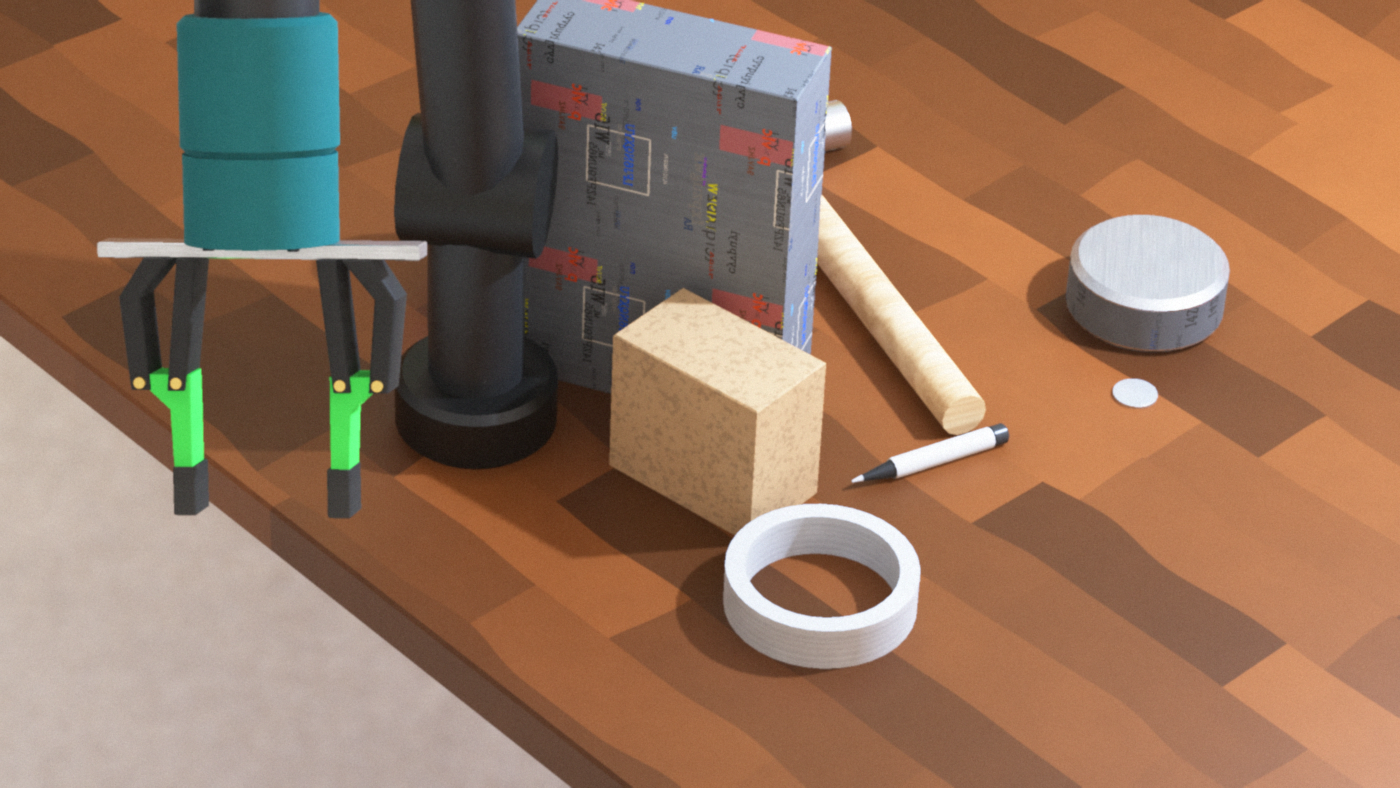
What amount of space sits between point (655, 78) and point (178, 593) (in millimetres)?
1219

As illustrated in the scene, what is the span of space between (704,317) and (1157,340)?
269mm

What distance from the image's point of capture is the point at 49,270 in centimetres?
218.5

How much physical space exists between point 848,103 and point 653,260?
0.320 meters

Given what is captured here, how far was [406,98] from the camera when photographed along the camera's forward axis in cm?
232.7

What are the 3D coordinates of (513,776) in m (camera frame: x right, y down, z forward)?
(-0.136, 0.279, 2.961)

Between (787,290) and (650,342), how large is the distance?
7.8 cm

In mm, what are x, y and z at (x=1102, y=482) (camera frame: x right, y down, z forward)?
(206, 45, 2076)

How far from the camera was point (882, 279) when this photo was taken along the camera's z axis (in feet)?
7.102

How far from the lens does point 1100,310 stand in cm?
215.5

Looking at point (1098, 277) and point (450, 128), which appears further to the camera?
point (1098, 277)

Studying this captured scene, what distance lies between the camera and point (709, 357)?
2.007 metres

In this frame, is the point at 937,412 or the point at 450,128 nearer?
the point at 450,128

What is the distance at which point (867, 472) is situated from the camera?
6.768ft

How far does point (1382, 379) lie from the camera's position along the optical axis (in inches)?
84.75

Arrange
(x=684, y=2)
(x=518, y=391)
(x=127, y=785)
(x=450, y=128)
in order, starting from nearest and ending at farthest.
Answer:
(x=450, y=128) < (x=518, y=391) < (x=684, y=2) < (x=127, y=785)

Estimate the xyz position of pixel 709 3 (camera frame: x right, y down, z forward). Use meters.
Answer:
(0.006, -0.232, 2.418)

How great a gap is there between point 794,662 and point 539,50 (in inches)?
12.87

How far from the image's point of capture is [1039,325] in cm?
217.9

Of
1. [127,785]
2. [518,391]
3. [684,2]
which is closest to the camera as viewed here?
[518,391]

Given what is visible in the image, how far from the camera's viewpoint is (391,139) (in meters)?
2.294

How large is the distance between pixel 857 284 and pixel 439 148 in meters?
0.303

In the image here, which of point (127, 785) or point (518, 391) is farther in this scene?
point (127, 785)
